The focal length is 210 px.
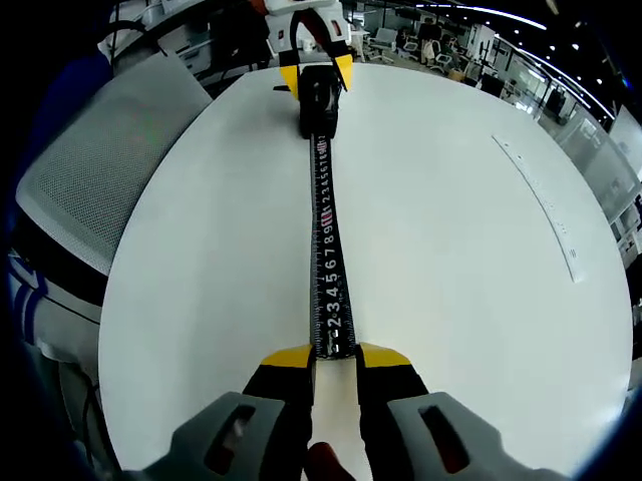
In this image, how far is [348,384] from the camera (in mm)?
111

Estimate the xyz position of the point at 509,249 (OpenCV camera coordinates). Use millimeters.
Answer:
(180, 3, 157)

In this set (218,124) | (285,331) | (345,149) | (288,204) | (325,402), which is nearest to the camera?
(325,402)

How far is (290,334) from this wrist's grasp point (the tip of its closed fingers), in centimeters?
3.0

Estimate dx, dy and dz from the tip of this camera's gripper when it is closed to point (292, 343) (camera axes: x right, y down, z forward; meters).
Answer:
(-0.028, 0.001, 0.000)

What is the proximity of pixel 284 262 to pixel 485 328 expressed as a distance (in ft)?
0.542

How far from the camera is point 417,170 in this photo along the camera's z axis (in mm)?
203

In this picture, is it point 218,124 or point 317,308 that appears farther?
point 218,124

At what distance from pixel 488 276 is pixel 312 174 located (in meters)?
0.185

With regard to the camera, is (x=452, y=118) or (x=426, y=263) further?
(x=452, y=118)

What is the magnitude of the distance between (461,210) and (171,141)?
462mm

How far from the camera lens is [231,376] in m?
0.113

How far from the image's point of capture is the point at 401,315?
0.134 m

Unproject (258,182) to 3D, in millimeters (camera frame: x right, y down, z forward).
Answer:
(-70, -62, 195)

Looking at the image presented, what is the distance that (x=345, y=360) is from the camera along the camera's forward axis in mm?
119

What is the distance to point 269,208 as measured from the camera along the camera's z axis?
0.585ft

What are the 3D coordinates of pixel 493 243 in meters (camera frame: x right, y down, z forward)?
(0.157, -0.003, 0.160)

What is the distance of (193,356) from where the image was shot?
0.117 meters

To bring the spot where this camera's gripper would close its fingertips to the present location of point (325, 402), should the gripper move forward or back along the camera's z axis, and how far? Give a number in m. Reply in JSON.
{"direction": "back", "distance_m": 0.020}

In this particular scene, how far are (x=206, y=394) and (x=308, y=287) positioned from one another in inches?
4.43

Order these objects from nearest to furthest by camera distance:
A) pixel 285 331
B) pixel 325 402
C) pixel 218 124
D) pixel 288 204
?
pixel 325 402 < pixel 285 331 < pixel 288 204 < pixel 218 124

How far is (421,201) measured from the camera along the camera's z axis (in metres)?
0.182

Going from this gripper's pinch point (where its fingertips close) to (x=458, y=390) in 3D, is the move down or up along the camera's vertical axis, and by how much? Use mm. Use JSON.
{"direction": "down", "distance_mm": 40}

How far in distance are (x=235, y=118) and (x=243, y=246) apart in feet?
0.830

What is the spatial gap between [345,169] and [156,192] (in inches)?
9.32

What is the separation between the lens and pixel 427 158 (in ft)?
0.707

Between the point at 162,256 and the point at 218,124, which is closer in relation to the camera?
the point at 162,256
